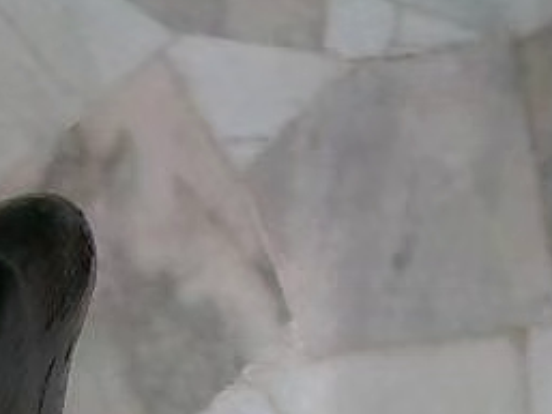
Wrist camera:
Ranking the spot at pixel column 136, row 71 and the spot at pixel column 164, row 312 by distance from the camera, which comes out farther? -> the spot at pixel column 136, row 71
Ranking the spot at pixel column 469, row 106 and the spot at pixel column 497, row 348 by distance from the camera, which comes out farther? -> the spot at pixel column 469, row 106
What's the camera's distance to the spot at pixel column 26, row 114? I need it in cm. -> 90.0 cm
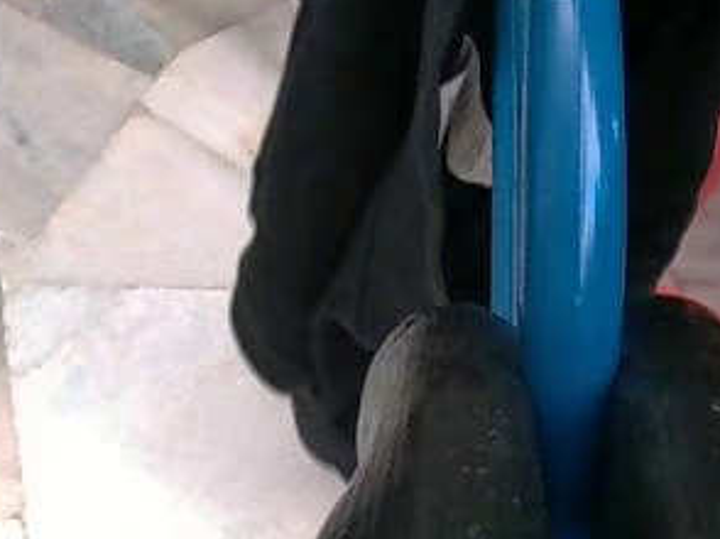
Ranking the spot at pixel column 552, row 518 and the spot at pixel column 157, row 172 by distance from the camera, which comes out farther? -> the spot at pixel column 157, row 172
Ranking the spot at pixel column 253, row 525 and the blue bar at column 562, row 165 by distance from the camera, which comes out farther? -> the spot at pixel column 253, row 525
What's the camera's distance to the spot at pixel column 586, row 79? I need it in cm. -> 8.1 cm
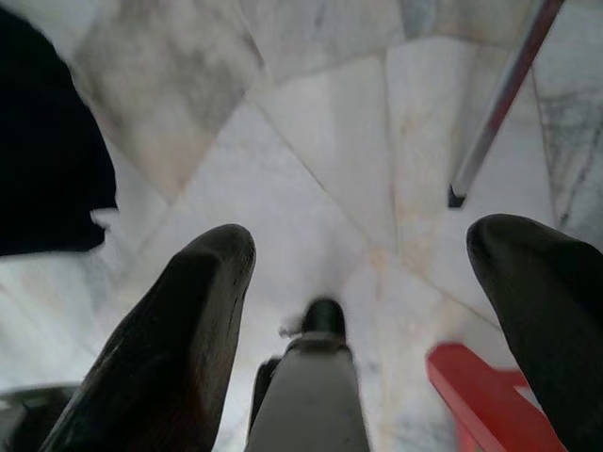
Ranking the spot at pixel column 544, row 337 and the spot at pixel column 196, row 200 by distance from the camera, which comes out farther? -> the spot at pixel column 196, row 200
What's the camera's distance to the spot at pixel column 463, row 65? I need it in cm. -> 63.0 cm
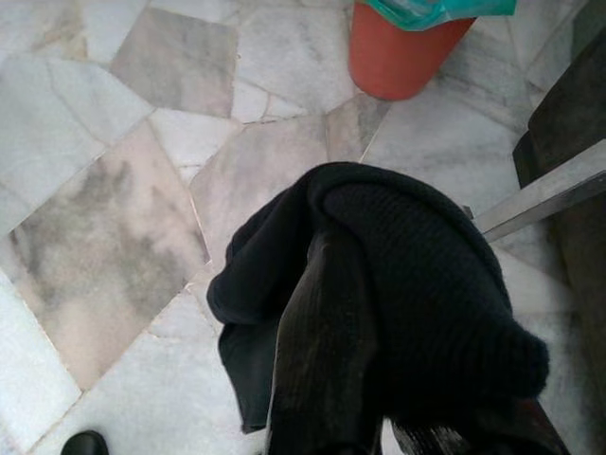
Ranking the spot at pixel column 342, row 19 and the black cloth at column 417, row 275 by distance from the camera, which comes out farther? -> the spot at pixel column 342, row 19
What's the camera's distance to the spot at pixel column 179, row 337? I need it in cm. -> 65.9 cm
